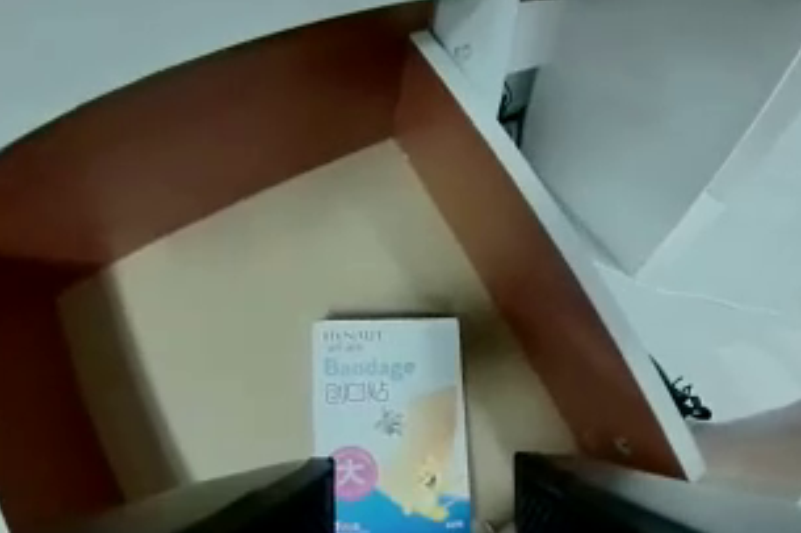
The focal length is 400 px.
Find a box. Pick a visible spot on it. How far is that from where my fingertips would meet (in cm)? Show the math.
Where the fingertips would meet: pixel (445, 446), depth ≈ 11.0 cm
Box: pixel (389, 429), depth ≈ 21.5 cm
Ahead = object depth - fingertip depth = 21.5 - 11.0 = 10.5 cm
Right of the fingertips ≈ -2.4 cm
Down from the fingertips ≈ 4.0 cm
Straight-line distance = √(ahead² + right² + down²) = √(10.5² + (-2.4)² + 4.0²) = 11.5 cm
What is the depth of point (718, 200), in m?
0.924
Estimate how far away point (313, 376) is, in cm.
21.5
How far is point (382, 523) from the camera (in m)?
0.200
